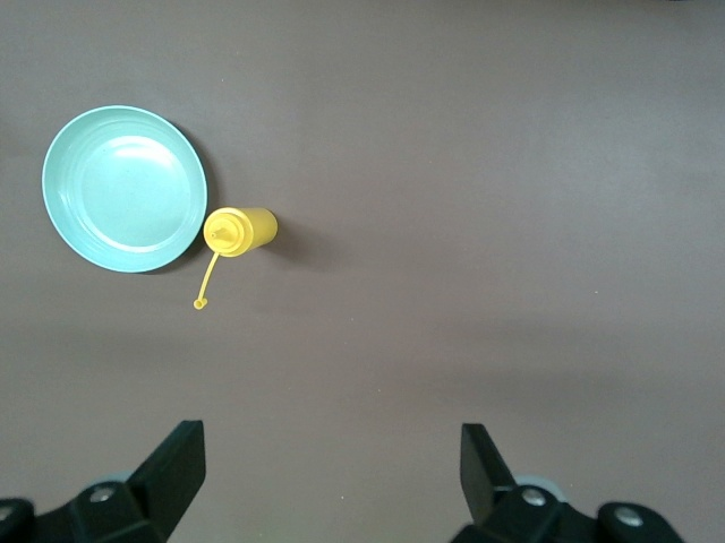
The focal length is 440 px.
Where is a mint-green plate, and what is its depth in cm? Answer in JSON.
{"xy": [126, 188], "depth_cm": 54.3}
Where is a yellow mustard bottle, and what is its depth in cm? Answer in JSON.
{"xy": [240, 229], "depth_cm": 41.6}
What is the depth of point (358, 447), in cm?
60.8
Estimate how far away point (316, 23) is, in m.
0.519
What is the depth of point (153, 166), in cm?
53.9
